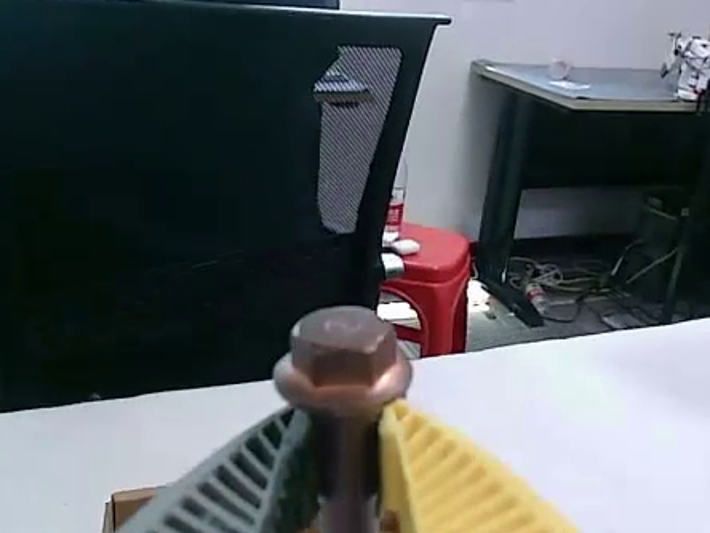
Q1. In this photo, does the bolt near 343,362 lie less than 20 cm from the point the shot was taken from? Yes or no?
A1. Yes.

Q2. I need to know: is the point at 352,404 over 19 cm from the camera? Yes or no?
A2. No.

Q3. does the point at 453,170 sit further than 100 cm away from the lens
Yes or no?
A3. Yes.

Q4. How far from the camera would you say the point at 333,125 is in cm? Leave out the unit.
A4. 77.7

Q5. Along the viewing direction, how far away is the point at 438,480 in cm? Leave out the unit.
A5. 10.3

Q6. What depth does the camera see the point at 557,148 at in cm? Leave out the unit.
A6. 230.5

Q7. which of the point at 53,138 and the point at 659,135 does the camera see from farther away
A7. point at 659,135

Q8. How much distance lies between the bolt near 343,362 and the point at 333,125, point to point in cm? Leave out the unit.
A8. 67.9

